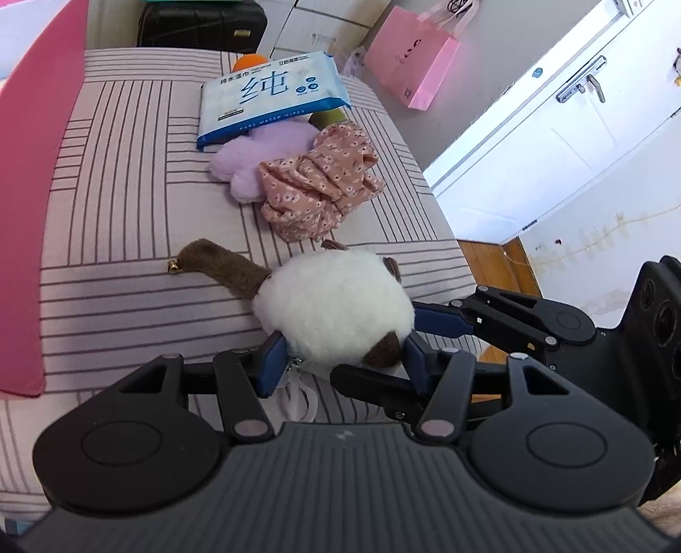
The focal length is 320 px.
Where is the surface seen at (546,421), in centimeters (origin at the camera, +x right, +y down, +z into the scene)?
(4.4, 3.4, 5.2)

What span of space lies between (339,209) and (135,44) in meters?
1.031

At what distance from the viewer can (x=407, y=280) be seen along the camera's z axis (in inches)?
10.60

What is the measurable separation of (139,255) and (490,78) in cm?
86.1

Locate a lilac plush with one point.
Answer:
(259, 156)

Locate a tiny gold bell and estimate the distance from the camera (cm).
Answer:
[173, 266], 17.3 cm

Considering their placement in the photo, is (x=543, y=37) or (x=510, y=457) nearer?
(x=510, y=457)

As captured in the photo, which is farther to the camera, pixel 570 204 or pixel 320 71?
pixel 570 204

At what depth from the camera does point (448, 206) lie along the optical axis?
3.730 feet

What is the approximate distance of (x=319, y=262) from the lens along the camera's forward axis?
6.25 inches

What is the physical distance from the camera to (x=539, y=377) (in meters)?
0.078

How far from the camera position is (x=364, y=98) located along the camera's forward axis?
0.389m

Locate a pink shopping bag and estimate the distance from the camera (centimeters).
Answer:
(411, 55), 79.0 centimeters

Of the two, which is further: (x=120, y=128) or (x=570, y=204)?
(x=570, y=204)

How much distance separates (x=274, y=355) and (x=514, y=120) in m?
0.914

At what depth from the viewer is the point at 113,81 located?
0.206m

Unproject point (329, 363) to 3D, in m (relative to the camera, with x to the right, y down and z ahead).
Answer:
(-0.006, 0.049, 0.147)

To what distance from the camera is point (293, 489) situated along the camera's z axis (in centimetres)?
4.1

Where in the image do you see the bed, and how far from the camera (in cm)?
(128, 221), 17.3 cm

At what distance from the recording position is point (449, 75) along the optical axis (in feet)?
2.521

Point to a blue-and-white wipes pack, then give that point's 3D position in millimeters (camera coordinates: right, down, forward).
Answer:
[273, 96], at (-55, -130, 222)

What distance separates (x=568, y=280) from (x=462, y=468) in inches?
67.91
